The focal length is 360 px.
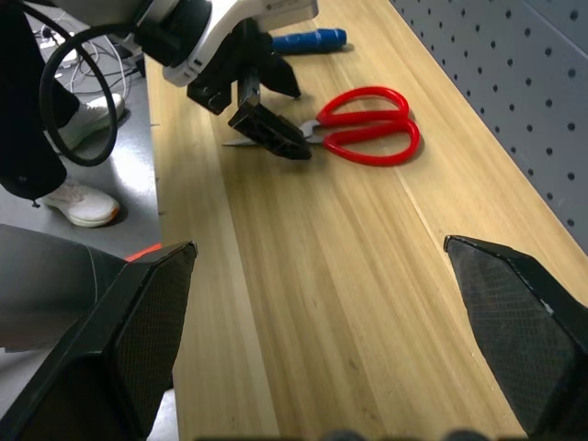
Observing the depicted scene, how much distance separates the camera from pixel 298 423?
20.8 cm

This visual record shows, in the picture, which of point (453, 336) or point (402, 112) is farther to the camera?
point (402, 112)

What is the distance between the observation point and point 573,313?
0.064m

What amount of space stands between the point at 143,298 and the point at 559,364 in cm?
7.5

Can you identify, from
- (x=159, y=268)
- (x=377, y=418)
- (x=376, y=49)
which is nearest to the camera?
(x=159, y=268)

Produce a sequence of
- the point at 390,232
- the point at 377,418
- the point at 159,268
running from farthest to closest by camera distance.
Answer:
the point at 390,232, the point at 377,418, the point at 159,268

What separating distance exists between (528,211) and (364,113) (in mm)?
152

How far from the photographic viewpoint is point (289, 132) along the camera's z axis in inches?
11.15

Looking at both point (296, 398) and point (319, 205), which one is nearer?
point (296, 398)

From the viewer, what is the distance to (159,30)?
0.746 feet

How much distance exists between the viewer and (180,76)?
25.0 cm

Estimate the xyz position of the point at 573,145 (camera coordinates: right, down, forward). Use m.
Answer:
(0.190, -0.050, 0.242)

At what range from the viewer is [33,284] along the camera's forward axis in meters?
0.273

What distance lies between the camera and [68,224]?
1078 millimetres

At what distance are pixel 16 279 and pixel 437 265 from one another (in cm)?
30.7

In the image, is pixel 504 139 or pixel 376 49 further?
pixel 376 49

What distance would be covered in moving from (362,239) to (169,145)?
190 mm

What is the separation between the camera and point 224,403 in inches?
8.45

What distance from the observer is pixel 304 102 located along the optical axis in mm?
346

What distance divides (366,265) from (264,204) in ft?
0.299

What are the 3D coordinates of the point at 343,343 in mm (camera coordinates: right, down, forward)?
(34, 78, 230)

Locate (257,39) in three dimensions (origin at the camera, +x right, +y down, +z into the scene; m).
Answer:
(-0.023, -0.127, 0.253)
